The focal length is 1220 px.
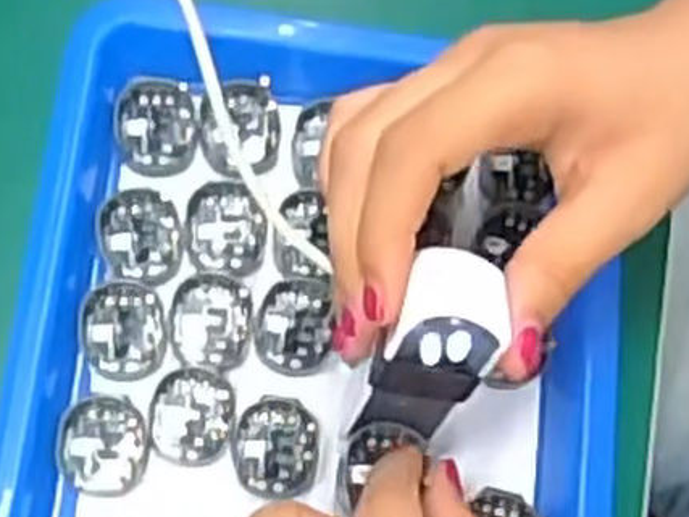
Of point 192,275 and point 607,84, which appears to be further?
point 192,275

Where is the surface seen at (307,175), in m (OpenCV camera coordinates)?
(-0.012, -0.026, 0.388)

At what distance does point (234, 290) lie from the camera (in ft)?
1.217

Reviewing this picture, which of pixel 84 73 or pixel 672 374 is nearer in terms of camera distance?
pixel 84 73

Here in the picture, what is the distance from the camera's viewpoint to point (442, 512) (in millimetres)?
321

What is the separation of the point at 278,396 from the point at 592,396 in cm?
9.6

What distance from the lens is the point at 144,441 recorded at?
35.5 centimetres

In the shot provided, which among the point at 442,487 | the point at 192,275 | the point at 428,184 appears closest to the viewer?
the point at 428,184

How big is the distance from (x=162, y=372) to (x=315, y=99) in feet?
0.344

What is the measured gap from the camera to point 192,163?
1.253ft

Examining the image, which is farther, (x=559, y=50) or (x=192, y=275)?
(x=192, y=275)

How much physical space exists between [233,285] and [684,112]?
14.1 cm

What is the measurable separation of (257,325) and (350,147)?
0.271ft

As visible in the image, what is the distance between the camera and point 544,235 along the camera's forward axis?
0.307 m

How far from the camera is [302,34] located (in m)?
0.387

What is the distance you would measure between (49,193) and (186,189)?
0.042 meters

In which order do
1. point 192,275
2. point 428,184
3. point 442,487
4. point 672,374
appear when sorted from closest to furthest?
1. point 428,184
2. point 442,487
3. point 192,275
4. point 672,374

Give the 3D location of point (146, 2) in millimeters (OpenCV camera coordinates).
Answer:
(-61, -79, 382)

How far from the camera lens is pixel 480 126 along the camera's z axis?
0.956 feet

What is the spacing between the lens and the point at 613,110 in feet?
1.004

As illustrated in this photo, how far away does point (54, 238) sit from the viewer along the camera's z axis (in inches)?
14.79

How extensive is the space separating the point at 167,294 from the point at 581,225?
0.424ft

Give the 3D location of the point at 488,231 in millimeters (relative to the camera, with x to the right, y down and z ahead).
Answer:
(45, -8, 388)
